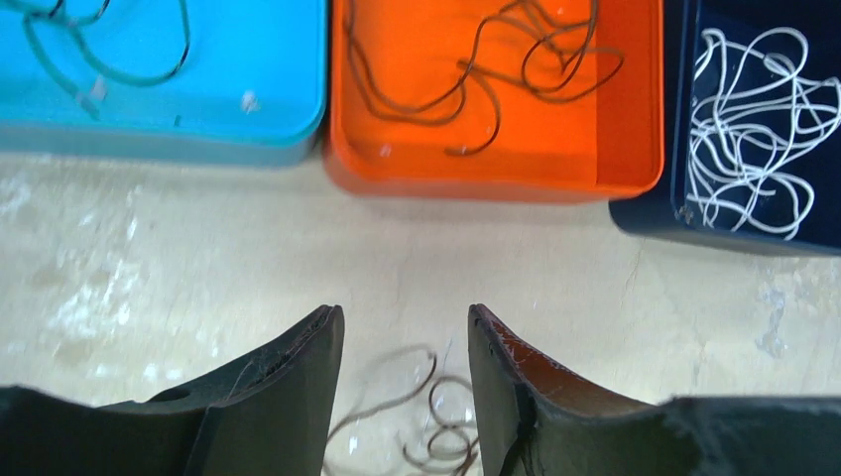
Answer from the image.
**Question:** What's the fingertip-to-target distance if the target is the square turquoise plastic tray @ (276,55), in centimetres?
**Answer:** 16.7 centimetres

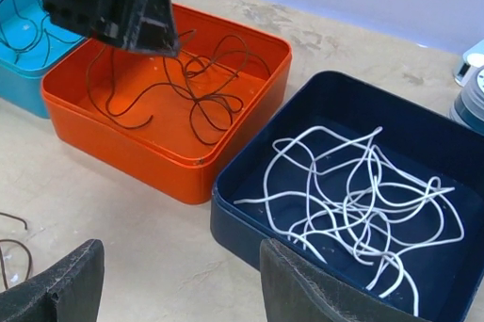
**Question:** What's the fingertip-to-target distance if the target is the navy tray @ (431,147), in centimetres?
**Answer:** 31.1 centimetres

